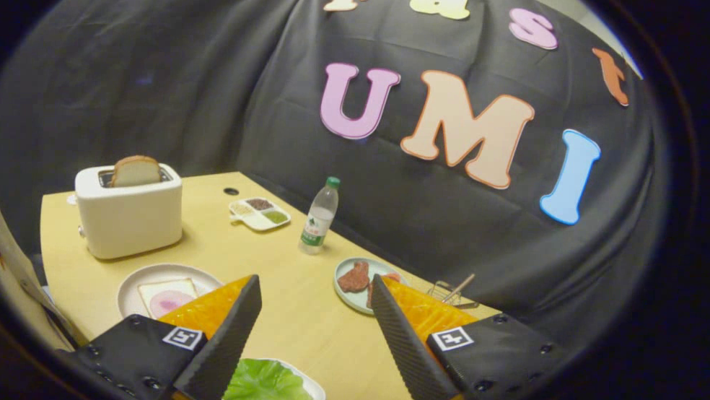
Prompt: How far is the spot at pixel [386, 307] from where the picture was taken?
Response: About 0.116 metres.

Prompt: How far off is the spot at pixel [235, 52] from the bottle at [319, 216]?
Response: About 0.901 metres.

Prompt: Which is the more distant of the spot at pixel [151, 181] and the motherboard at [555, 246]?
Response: Not in this picture.

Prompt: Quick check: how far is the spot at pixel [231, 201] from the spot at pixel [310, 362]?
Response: About 0.606 metres.

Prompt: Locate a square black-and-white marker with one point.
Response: [182, 337]

